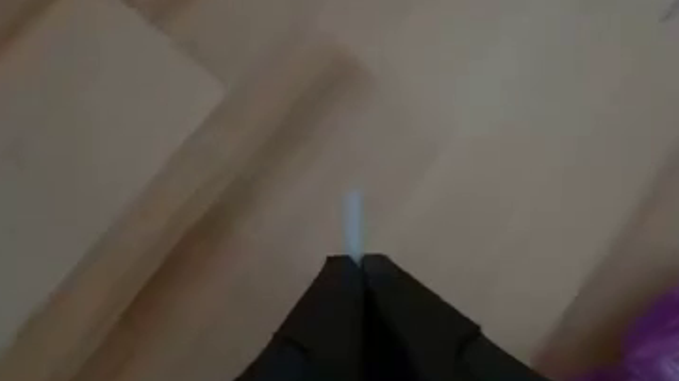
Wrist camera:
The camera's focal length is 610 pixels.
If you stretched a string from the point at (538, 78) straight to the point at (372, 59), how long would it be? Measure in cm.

4.3 cm

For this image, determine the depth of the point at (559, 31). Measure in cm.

15.7 cm

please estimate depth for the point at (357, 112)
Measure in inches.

5.5 in

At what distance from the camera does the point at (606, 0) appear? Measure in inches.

6.4 in

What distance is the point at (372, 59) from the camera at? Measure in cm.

14.3 cm

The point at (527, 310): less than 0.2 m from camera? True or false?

true

